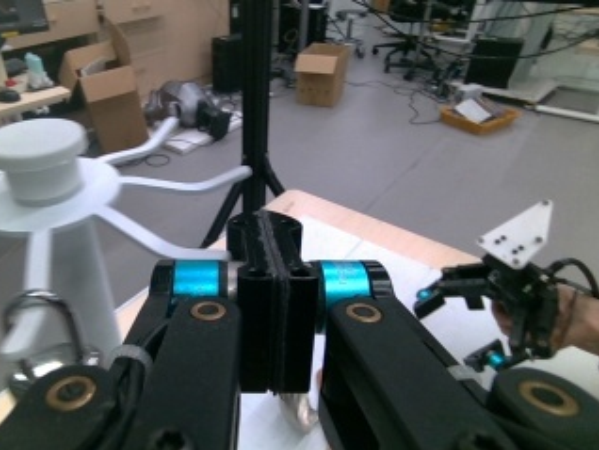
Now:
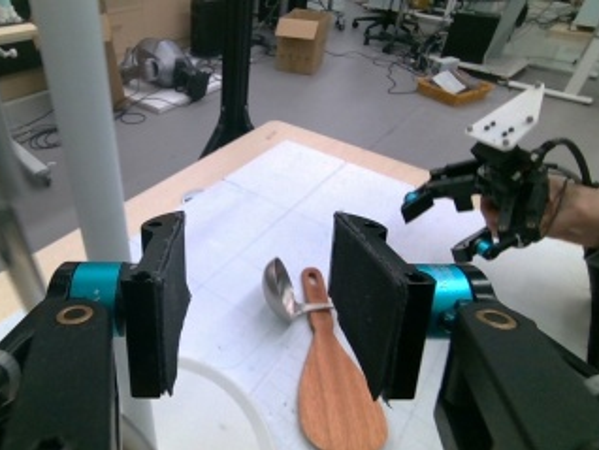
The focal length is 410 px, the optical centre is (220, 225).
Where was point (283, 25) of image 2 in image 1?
[302, 61]
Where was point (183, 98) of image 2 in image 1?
[206, 138]
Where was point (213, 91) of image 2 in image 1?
[235, 129]
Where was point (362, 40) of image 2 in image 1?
[383, 67]
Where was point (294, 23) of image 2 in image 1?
[313, 59]
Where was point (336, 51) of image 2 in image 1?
[356, 81]
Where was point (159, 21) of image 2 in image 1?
[181, 62]
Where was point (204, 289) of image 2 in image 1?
hidden
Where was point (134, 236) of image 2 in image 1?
hidden
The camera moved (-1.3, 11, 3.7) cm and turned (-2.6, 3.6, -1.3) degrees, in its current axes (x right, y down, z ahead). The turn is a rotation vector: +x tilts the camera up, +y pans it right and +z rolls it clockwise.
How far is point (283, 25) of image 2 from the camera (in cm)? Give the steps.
In image 1: (302, 61)
Lens distortion: small
Without the rotation = (302, 61) rotated by (2.6, -3.6, 1.3) degrees = (281, 43)
Disparity in y = 43 - 25 = 18 px
Pixels from centre = 43 - 225 = -182 px
Depth = (focal length * move down - pixels from centre * move ahead) / disparity = (410 * 11 - (-182) * 3.7) / 18 = (4510 - (-673.4)) / 18 = 5183.4 / 18 = 288.0 cm
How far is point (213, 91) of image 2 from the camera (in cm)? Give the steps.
In image 1: (235, 129)
Lens distortion: small
Without the rotation = (235, 129) rotated by (2.6, -3.6, 1.3) degrees = (212, 109)
Disparity in y = 109 - 91 = 18 px
Pixels from centre = 109 - 225 = -116 px
Depth = (focal length * move down - pixels from centre * move ahead) / disparity = (410 * 11 - (-116) * 3.7) / 18 = (4510 - (-429.2)) / 18 = 4939.2 / 18 = 274.4 cm
